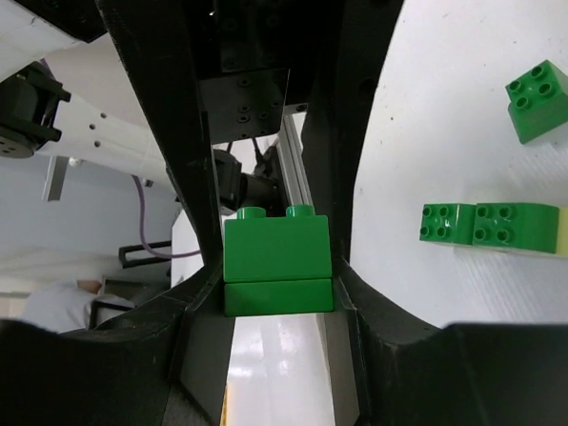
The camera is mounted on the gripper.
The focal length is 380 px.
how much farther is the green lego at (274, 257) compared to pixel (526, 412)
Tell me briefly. Something like 8cm.
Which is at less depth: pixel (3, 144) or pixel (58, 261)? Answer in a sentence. Pixel (3, 144) is closer to the camera.
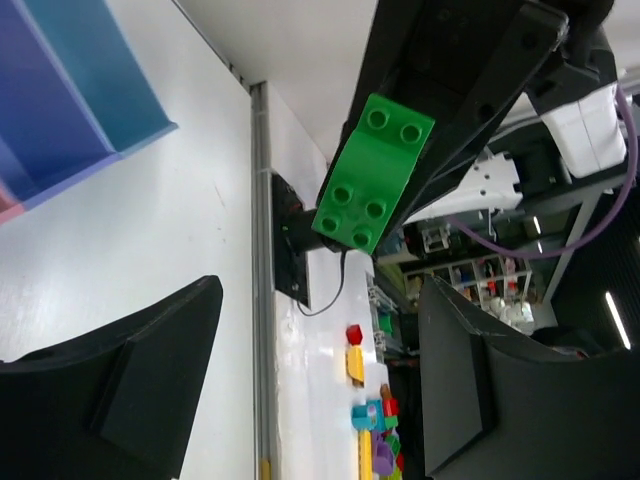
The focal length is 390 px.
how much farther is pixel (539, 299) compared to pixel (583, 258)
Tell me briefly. Something like 91cm.
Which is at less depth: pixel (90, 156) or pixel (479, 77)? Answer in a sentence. Pixel (479, 77) is closer to the camera.
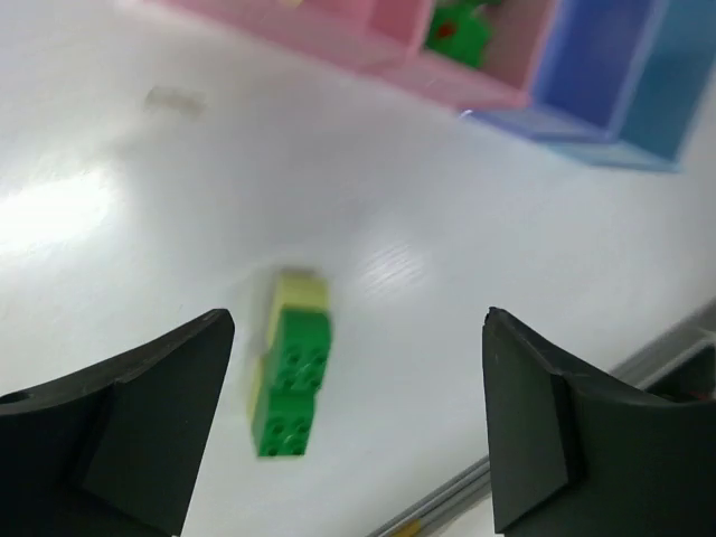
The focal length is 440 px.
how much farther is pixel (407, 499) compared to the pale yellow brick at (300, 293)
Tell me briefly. Something like 12cm.
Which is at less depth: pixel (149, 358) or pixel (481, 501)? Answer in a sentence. Pixel (149, 358) is closer to the camera.
